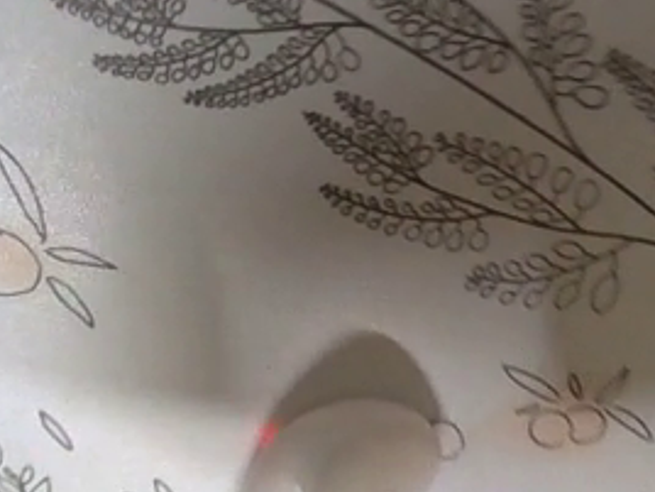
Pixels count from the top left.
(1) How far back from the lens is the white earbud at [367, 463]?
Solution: About 111 millimeters.
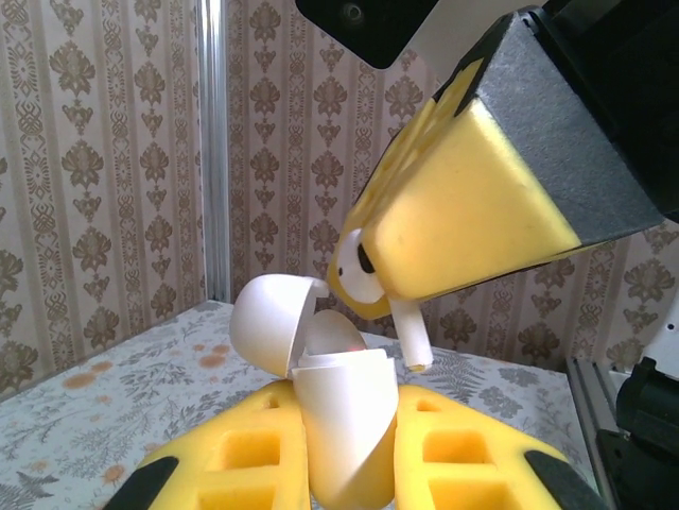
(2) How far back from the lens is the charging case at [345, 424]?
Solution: About 73 millimeters.
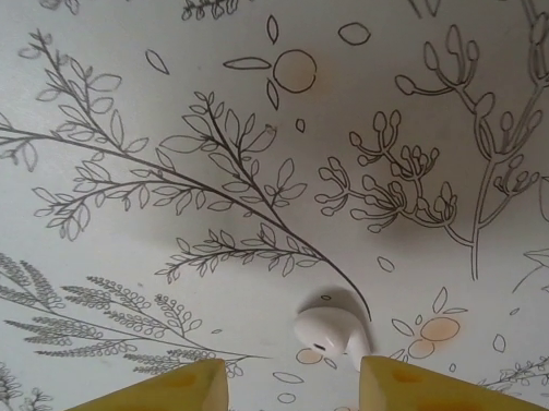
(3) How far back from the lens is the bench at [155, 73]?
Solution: About 87 millimeters.
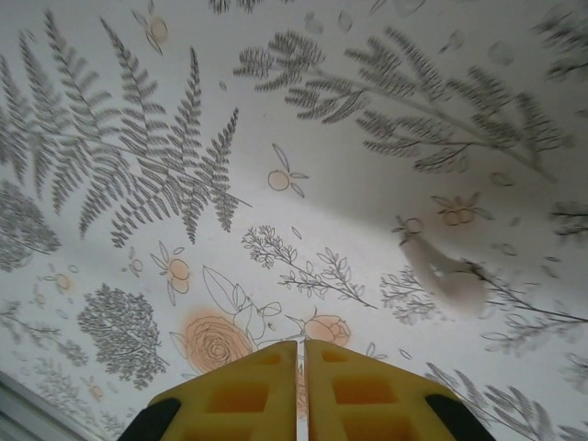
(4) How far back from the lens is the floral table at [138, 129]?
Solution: About 152 millimeters.
